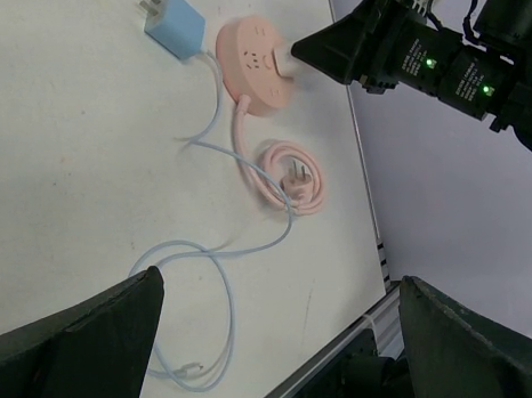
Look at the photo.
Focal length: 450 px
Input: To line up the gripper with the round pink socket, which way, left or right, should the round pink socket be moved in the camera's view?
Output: right
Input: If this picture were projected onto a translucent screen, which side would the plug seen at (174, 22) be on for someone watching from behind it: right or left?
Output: right
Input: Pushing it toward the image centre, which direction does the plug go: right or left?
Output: right
